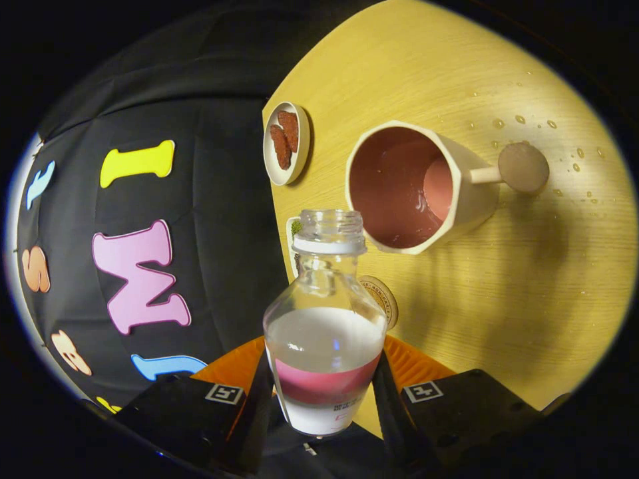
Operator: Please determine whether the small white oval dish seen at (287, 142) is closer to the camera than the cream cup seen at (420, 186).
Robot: no
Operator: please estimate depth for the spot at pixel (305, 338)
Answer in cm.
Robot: 7.3
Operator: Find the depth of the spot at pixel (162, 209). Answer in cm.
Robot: 53.2
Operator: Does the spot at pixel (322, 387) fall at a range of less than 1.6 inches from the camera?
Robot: no
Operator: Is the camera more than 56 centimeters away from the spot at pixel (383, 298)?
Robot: no
